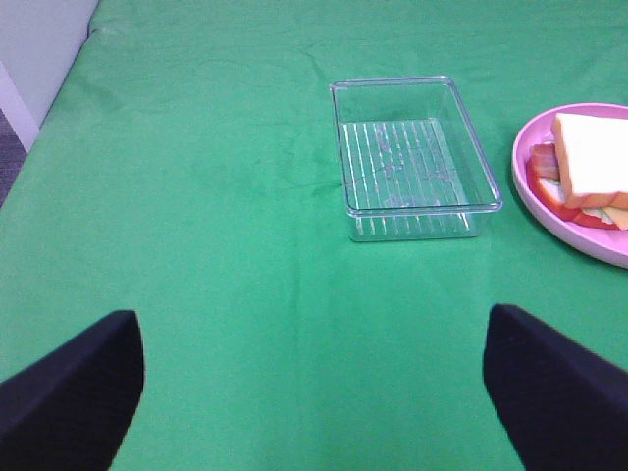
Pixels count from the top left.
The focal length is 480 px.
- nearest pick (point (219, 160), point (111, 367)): point (111, 367)
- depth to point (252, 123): 0.56 metres
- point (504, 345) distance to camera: 0.11 metres
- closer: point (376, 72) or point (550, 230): point (550, 230)
